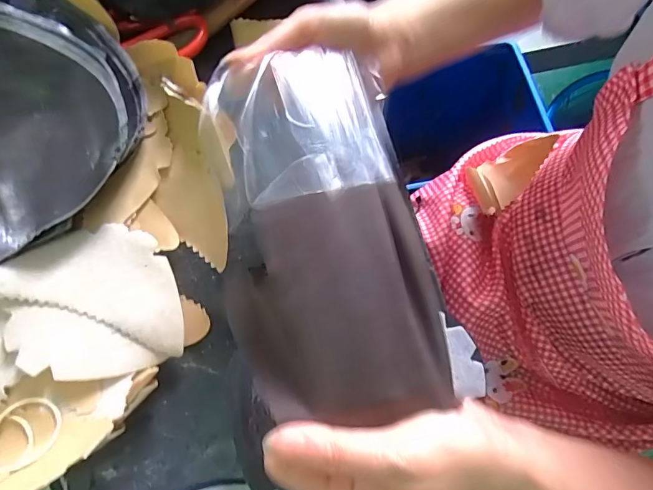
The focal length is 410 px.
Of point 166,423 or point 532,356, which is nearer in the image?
point 166,423

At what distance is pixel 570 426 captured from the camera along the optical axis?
0.372 metres

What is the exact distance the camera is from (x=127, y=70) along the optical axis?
1.068ft

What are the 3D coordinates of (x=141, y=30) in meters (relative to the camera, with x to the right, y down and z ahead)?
(-0.166, -0.192, 0.367)

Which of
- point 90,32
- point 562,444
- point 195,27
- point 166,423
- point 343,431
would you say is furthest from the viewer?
point 195,27

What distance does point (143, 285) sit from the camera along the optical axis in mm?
306

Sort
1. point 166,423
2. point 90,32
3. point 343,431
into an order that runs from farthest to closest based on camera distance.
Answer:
point 90,32 → point 166,423 → point 343,431

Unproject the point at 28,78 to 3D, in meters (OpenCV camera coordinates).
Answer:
(-0.226, -0.126, 0.311)

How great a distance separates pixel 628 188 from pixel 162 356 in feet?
1.055

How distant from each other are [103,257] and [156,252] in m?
0.040

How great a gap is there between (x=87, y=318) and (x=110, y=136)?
0.448 feet

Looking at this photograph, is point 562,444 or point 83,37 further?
point 83,37

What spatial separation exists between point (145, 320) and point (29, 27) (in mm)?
241

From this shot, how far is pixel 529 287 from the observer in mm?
378

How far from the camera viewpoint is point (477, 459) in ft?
0.609

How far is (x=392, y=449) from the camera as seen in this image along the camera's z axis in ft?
0.614

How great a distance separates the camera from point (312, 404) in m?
0.201

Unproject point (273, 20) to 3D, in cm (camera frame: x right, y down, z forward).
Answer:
(-5.0, -21.4, 39.2)

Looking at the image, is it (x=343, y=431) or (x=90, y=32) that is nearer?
(x=343, y=431)

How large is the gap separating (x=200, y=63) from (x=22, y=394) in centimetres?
31.0

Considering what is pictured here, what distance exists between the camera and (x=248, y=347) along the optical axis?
0.242 m

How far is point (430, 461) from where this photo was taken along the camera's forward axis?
7.19 inches

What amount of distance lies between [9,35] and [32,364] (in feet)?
0.796
